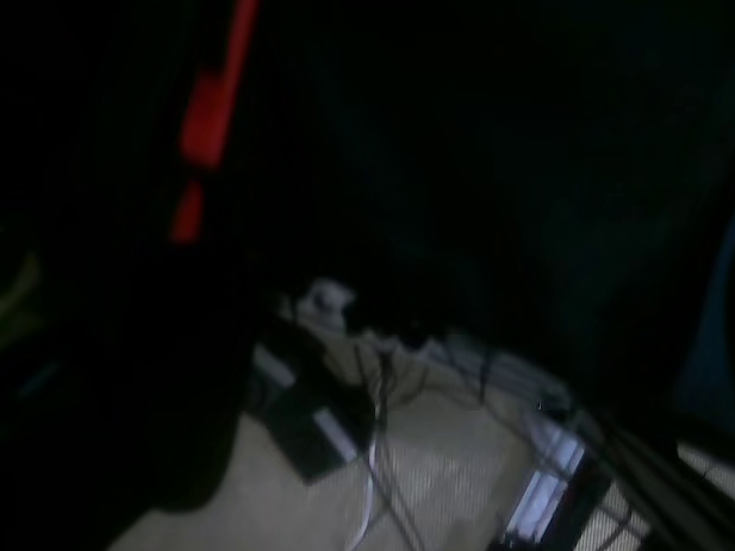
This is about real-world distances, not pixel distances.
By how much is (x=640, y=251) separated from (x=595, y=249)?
1.5 centimetres

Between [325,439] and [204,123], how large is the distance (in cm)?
79.3

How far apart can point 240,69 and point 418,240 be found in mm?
66

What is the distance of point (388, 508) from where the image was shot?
0.97 meters

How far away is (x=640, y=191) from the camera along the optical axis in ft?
0.63

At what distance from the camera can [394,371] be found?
0.96m

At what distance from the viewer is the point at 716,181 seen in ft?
0.63

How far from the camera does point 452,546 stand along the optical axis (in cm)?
97.5

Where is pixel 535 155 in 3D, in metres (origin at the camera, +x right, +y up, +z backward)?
(0.050, 0.036, -0.190)

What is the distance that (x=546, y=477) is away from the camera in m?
0.91

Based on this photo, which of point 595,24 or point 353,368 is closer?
point 595,24

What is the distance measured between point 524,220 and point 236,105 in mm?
87

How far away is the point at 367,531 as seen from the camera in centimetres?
97.5

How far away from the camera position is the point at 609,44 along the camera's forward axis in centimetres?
18.7

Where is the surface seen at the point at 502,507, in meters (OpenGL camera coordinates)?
(0.207, -0.362, -0.969)

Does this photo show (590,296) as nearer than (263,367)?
Yes

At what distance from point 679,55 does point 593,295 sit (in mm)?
79

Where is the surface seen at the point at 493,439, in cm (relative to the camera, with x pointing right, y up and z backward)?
(19.2, -25.2, -96.4)

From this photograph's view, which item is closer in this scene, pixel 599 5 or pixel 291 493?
pixel 599 5

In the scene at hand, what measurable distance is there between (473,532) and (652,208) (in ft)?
2.92

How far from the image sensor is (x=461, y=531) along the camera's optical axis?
0.97m
